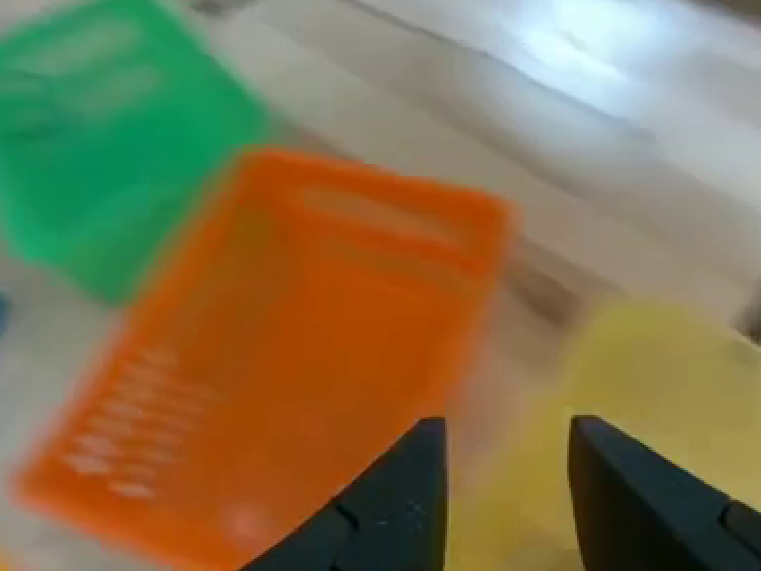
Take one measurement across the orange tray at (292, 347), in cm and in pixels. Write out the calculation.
Physical span ≈ 15.0 cm
Edge pixels: (158, 558), (402, 176)
Apparent span = √((402 - 158)² + (558 - 176)²) = 453 px
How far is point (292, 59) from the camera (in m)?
0.380
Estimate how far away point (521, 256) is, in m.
0.295
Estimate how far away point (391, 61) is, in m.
0.371
